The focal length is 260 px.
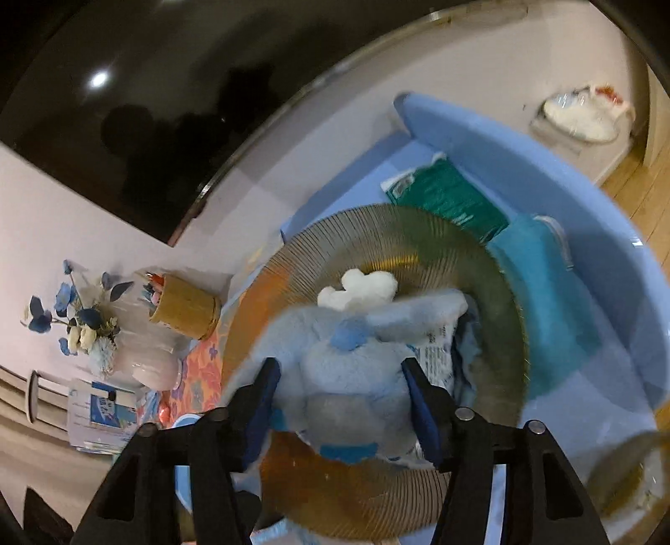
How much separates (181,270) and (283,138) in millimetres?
294

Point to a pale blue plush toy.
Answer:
(352,369)

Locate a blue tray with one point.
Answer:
(607,235)

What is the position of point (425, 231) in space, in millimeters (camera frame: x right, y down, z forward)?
(71, -53, 195)

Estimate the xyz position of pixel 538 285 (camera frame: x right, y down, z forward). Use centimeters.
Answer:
(14.6, -0.9, 14.6)

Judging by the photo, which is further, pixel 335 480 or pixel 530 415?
pixel 335 480

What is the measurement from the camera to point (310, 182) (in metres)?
0.380

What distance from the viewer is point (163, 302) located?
1.184 feet

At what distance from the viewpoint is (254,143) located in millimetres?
218

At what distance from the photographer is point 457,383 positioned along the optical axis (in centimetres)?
15.6

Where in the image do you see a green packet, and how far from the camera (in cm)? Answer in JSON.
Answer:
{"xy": [448, 197], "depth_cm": 23.7}

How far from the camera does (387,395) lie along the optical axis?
94 millimetres

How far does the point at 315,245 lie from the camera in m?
0.254

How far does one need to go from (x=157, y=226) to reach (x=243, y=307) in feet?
0.485

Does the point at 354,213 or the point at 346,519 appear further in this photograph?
the point at 354,213

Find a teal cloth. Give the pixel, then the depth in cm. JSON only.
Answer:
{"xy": [536, 260], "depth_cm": 14.7}

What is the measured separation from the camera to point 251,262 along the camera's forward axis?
435mm

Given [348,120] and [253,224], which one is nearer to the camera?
[348,120]

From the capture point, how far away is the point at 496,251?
0.546 ft

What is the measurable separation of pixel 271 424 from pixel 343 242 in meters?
0.190

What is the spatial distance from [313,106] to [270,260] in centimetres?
22.8
